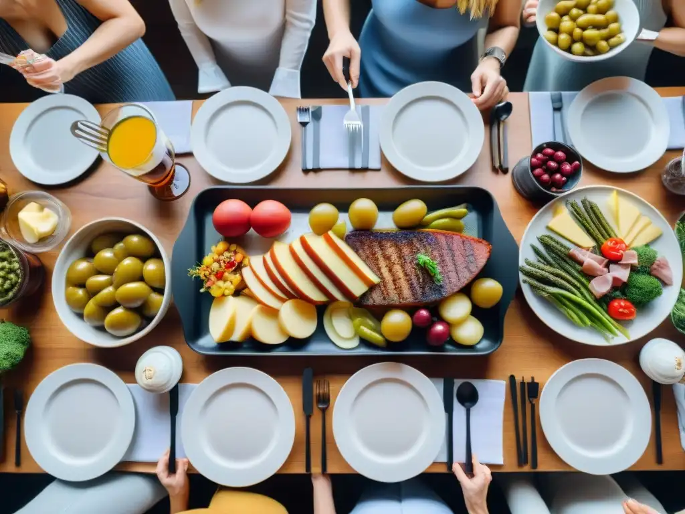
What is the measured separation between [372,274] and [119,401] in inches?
33.5

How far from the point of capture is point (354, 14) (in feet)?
7.66

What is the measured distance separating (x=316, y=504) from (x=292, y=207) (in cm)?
97

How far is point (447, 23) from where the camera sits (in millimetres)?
1478

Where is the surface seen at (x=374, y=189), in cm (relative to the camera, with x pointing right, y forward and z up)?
(10, 129, 21)

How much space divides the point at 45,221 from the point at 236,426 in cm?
84

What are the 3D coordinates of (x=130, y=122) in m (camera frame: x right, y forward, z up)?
(-0.62, 1.25, 0.40)

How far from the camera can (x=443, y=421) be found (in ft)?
4.13

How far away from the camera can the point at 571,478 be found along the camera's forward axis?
144cm

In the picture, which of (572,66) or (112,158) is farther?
(572,66)

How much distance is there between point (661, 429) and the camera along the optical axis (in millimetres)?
1278

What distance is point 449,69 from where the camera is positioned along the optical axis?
5.74 ft

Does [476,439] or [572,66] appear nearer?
[476,439]

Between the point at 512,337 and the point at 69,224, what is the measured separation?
1.44 metres

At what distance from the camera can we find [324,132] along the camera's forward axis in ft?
4.66

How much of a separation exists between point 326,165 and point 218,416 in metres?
0.86

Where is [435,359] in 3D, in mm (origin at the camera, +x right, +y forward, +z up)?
(289, 1318, -320)

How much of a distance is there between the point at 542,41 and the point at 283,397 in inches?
64.6

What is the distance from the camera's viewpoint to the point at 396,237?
1306 mm

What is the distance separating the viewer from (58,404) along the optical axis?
4.22 ft
